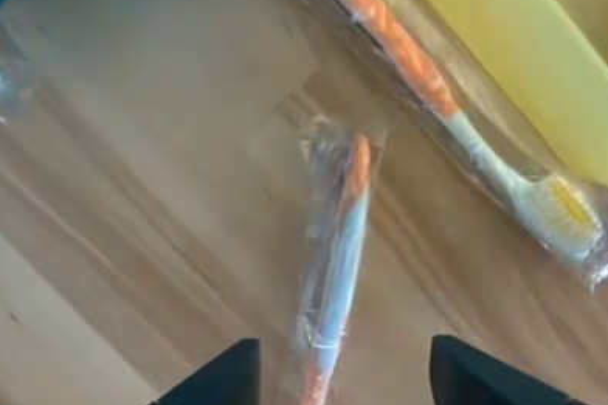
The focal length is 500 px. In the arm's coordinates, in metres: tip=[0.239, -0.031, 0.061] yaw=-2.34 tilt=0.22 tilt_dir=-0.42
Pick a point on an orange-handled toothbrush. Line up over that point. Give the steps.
Orange-handled toothbrush: at (329, 255)
Spot straight below the gripper: (351, 293)
Gap right in the image ≈ -0.008 m
Gap up in the image ≈ 0.013 m
Image right, in the arm's axes = (cos(yaw), sin(yaw)) = (cos(-2.34), sin(-2.34)) = (-0.696, -0.718)
Image up, in the arm's axes = (-sin(yaw), cos(yaw)) = (0.718, -0.696)
Move = gap right × image right + gap up × image up = -0.008 × (-0.696, -0.718) + 0.013 × (0.718, -0.696) = (0.015, -0.003) m
Target = tip + move = (0.239, -0.031) + (0.015, -0.003) = (0.254, -0.034) m
Length of the move = √(0.015² + (-0.003)²) = 0.015 m
Lined up before the move (within 0.02 m)? 0.015 < 0.02, so yes
